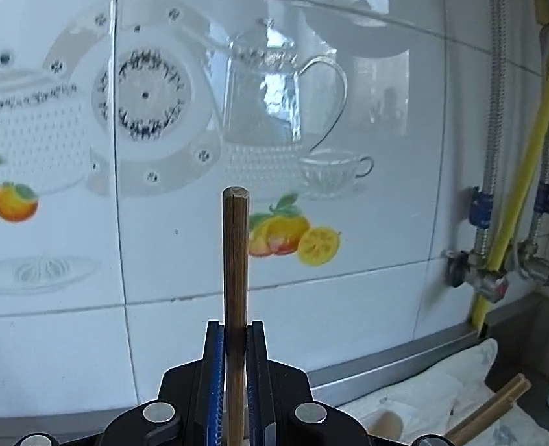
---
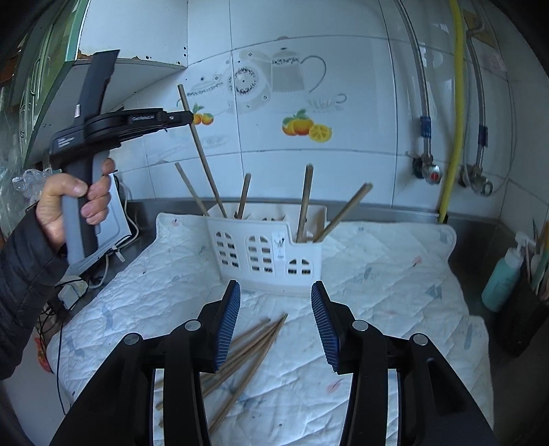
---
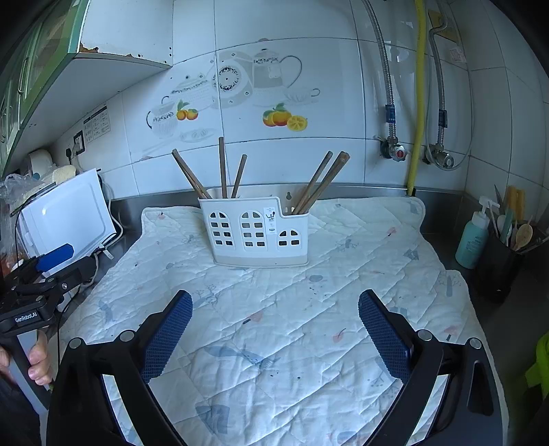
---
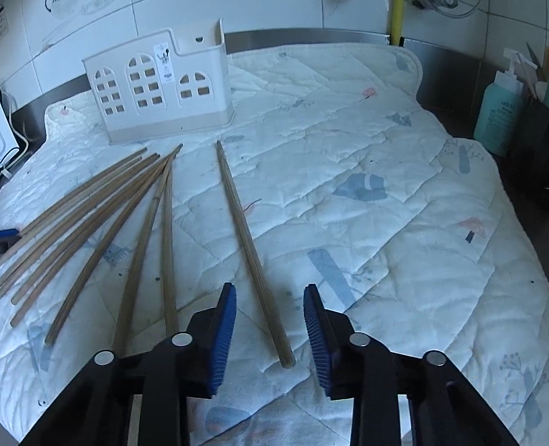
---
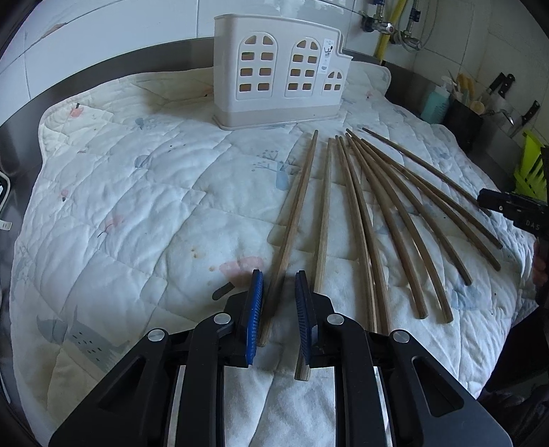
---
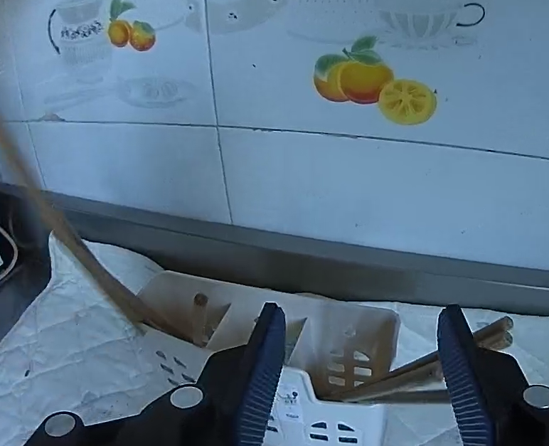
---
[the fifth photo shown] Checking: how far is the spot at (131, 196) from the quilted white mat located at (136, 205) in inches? 0.6
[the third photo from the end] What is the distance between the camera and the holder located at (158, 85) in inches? 10.4
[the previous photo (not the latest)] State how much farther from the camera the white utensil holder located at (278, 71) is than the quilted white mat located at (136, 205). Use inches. 2.2
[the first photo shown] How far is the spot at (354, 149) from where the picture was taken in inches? 14.1
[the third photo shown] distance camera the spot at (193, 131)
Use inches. 18.1
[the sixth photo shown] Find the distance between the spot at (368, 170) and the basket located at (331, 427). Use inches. 8.3
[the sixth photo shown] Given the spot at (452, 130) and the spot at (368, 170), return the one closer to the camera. spot at (452, 130)
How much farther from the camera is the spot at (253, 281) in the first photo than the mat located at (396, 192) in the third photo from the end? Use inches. 5.9
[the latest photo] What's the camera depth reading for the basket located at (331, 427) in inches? 11.5
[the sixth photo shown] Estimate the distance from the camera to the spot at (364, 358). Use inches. 11.9
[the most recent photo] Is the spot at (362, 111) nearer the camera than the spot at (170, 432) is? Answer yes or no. no
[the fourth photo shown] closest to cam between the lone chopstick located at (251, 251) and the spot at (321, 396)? spot at (321, 396)
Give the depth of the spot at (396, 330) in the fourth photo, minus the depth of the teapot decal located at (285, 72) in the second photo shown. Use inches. -8.2
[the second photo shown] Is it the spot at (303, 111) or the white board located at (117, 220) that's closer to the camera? spot at (303, 111)
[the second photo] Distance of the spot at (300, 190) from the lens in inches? 17.6
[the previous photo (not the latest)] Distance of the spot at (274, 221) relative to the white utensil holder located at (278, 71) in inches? 7.1
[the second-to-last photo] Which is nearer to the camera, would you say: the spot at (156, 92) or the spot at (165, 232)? spot at (165, 232)
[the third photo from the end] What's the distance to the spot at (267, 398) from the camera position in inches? 4.1
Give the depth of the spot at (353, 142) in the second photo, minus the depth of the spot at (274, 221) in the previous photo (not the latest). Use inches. 8.2
